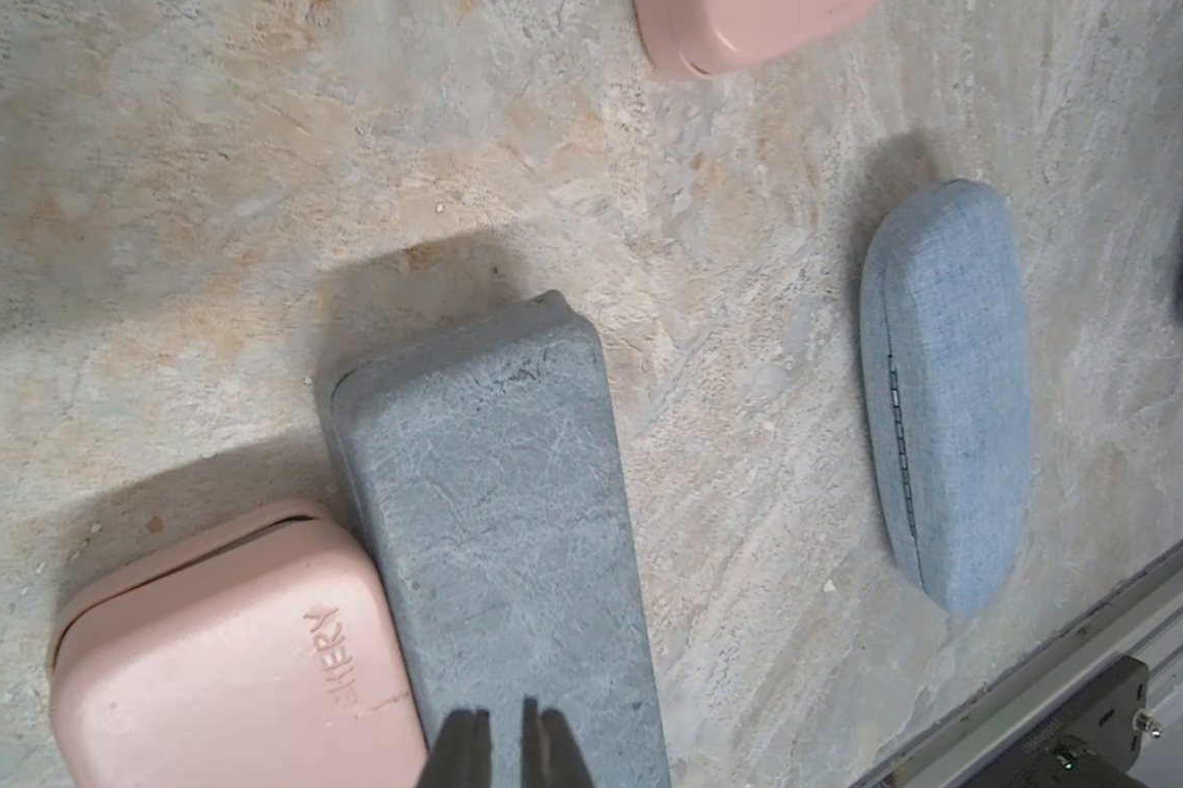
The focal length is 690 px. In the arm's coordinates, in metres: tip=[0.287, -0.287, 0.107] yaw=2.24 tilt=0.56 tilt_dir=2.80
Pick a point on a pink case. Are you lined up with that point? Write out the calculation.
Pink case: at (232, 704)
Spot straight below the gripper: (374, 539)
Offset right in the image ≈ -0.031 m
Offset up in the image ≈ -0.029 m
Image right, in the arm's axes = (cos(yaw), sin(yaw)) = (cos(2.24), sin(2.24)) = (-0.620, 0.784)
Image up, in the arm's axes = (-sin(yaw), cos(yaw)) = (-0.784, -0.620)
Move = offset right × image right + offset up × image up = -0.031 × (-0.620, 0.784) + (-0.029) × (-0.784, -0.620) = (0.042, -0.006) m
Goal = tip + move = (0.287, -0.287) + (0.042, -0.006) = (0.329, -0.293) m
Length of the move = √(0.042² + (-0.006)²) = 0.042 m
Lined up (within 0.02 m)? 0.042 ≥ 0.02, so no
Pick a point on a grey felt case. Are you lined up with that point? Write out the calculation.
Grey felt case: at (471, 430)
Spot straight below the gripper: (374, 539)
Offset right in the image ≈ 0.022 m
Offset up in the image ≈ 0.021 m
Image right, in the arm's axes = (cos(yaw), sin(yaw)) = (cos(2.24), sin(2.24)) = (-0.620, 0.784)
Image up, in the arm's axes = (-sin(yaw), cos(yaw)) = (-0.784, -0.620)
Move = offset right × image right + offset up × image up = 0.022 × (-0.620, 0.784) + 0.021 × (-0.784, -0.620) = (-0.030, 0.004) m
Goal = tip + move = (0.287, -0.287) + (-0.030, 0.004) = (0.257, -0.283) m
Length of the move = √((-0.030)² + 0.004²) = 0.030 m
Lined up (within 0.02 m)? 0.030 ≥ 0.02, so no
